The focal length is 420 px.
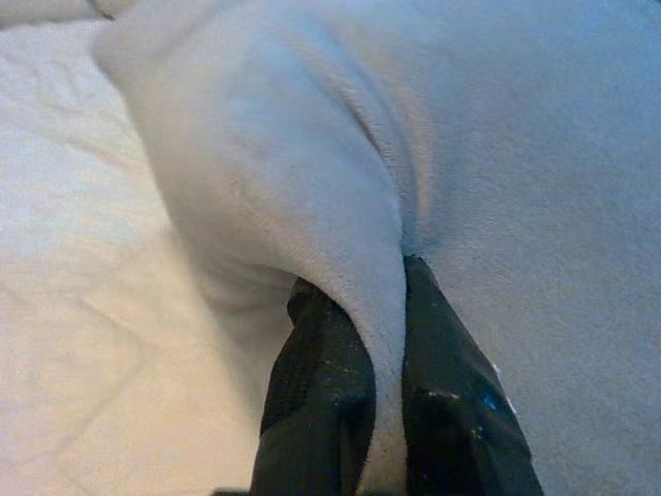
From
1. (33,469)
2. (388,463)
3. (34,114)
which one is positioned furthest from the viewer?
(34,114)

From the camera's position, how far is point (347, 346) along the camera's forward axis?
0.201 ft

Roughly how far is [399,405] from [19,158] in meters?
0.579

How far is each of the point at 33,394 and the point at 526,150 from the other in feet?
1.064

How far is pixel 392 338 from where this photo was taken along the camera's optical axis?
6.4cm

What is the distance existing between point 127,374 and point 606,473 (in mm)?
293

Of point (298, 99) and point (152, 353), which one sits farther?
point (152, 353)

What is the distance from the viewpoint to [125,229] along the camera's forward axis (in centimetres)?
40.3

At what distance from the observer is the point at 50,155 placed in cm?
49.3

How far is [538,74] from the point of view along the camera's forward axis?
0.102 meters

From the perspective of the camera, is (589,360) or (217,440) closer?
(589,360)

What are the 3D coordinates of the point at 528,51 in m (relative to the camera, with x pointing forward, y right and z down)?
(0.103, 0.048, -0.049)

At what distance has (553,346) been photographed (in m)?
0.087

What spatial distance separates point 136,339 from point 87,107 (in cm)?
43.1

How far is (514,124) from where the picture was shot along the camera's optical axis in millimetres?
100

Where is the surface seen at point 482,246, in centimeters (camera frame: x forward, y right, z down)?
(9.7, 3.4, -0.1)

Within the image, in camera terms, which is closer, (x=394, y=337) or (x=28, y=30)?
(x=394, y=337)

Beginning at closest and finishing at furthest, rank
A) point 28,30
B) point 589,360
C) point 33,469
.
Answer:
point 589,360 → point 33,469 → point 28,30

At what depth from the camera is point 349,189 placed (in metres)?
0.075

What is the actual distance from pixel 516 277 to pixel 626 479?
0.041 metres

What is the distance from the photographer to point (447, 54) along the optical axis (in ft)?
0.331

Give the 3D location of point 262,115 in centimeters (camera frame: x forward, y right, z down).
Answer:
(8.9, -1.5, -2.8)

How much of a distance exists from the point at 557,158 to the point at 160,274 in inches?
13.11
